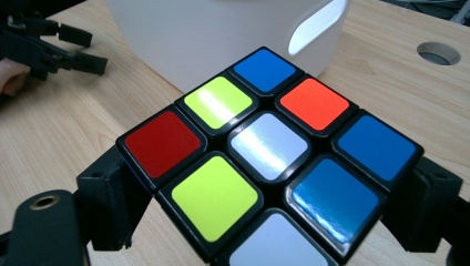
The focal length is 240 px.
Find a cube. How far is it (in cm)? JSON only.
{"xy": [266, 161], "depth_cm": 6.6}
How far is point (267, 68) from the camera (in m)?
0.084
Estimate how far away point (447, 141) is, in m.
0.241
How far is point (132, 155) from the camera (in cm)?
6.8
